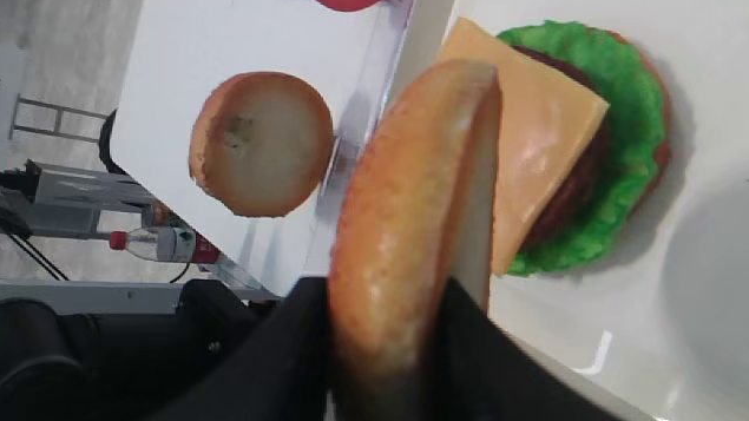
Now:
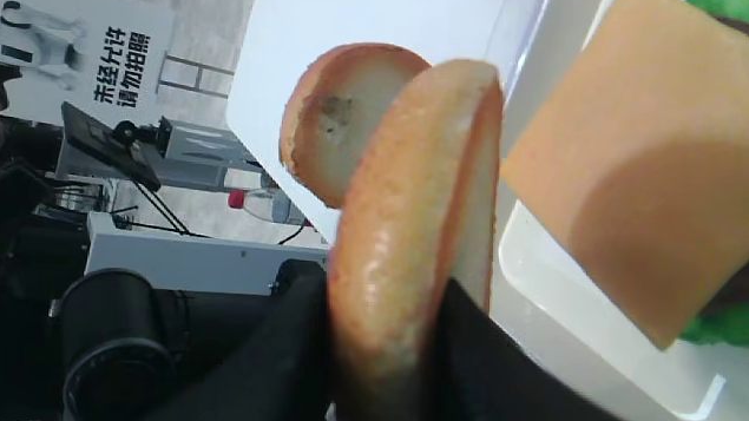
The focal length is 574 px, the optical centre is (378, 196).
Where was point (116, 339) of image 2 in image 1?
[32, 358]
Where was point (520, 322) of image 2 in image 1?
hidden
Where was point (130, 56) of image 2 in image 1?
out of view
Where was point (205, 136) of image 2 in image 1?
[77, 178]
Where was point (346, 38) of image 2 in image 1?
[233, 71]
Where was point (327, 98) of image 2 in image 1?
[231, 118]
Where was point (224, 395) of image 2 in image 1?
on the gripper
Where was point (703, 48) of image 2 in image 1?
[507, 67]
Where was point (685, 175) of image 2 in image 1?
[503, 153]
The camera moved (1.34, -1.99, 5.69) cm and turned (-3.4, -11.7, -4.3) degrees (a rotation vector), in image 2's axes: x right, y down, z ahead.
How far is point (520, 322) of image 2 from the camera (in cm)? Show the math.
Same point in image 1: hidden, so can't triangulate
Estimated depth ≈ 26.6 cm
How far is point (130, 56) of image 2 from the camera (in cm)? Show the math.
Same point in image 1: out of view, so can't triangulate
Estimated depth ≈ 286.7 cm
